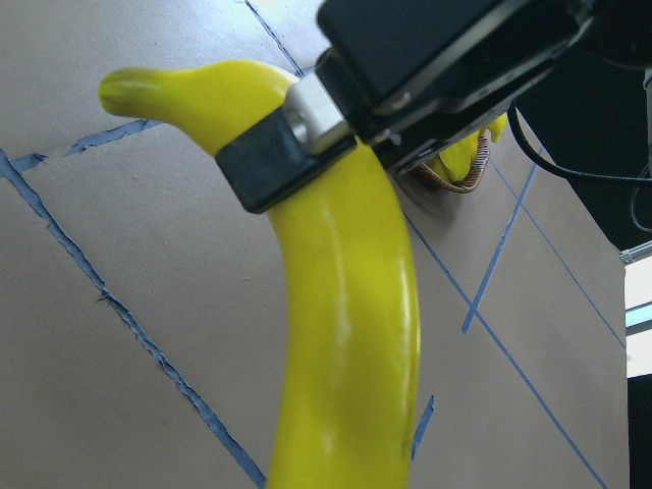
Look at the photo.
Quick one: depth of pixel column 231, row 459? 0.339 meters
Relative to pixel column 364, row 130, how far back does pixel column 169, row 331 sit? 0.232 meters
What distance is pixel column 106, row 125 from the camera at? 0.392 meters
Going by depth from the camera, is pixel column 289, row 413 the nearer one relative to pixel column 61, row 316? Yes
Range to pixel column 306, row 164? 0.122 meters
From pixel column 169, row 331, how far is pixel column 106, row 125? 0.181 meters
